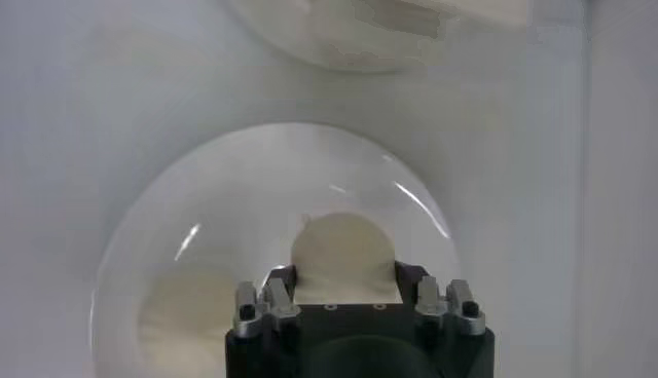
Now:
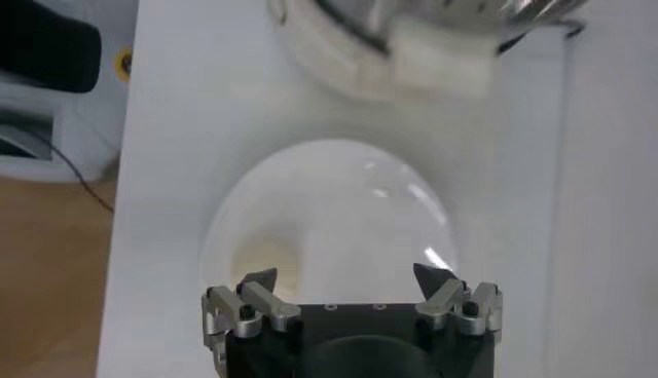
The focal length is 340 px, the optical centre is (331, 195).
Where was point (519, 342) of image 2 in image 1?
[535, 377]
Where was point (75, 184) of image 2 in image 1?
hidden
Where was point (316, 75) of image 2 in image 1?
[266, 34]
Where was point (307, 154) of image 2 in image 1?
[255, 141]
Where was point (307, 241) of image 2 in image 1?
[259, 260]
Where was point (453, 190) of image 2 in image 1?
[451, 188]
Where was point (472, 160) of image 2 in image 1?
[473, 150]
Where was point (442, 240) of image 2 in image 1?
[439, 254]
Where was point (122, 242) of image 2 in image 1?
out of view
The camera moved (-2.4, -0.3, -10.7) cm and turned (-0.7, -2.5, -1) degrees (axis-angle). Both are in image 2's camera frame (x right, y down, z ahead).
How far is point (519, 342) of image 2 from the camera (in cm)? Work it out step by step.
Same point in image 1: (535, 377)
Lens distortion: small
With the camera's turn undone = (535, 377) rotated by (0.7, 2.5, 1) degrees = (551, 380)
Shift in y = 380 - 342 = 38 px
Pixels from centre = 380 - 195 = 185 px
Depth = (focal length × move down - pixels from centre × move ahead) / shift = (340 × (-0.3) - 185 × (-10.7)) / 38 = (-102 - (-1979.5)) / 38 = 1877.5 / 38 = 49.4 cm
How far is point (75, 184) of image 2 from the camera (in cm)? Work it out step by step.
Same point in image 1: hidden, so can't triangulate
Estimated depth ≈ 98.4 cm
